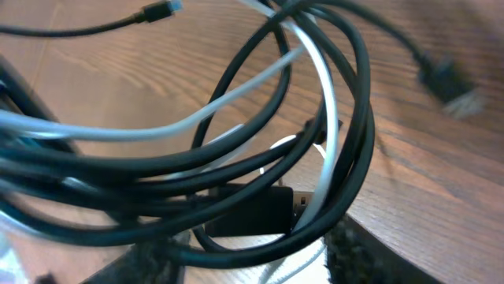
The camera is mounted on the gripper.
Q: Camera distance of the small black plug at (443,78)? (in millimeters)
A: 196 millimeters
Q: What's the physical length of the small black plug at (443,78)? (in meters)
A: 0.052 meters
